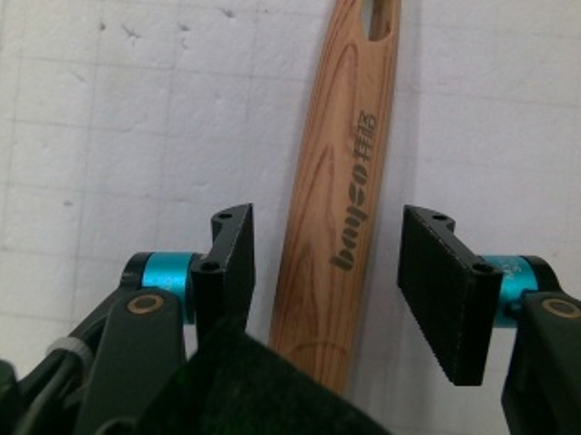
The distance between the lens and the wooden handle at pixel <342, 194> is 104 mm.
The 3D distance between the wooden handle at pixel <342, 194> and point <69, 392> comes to 72 mm.
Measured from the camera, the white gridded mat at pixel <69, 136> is 118 mm away.
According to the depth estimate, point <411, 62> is 115 mm from the camera.
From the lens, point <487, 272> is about 68 mm away.
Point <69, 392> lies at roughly 58 mm from the camera.
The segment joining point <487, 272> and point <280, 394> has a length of 45 mm.
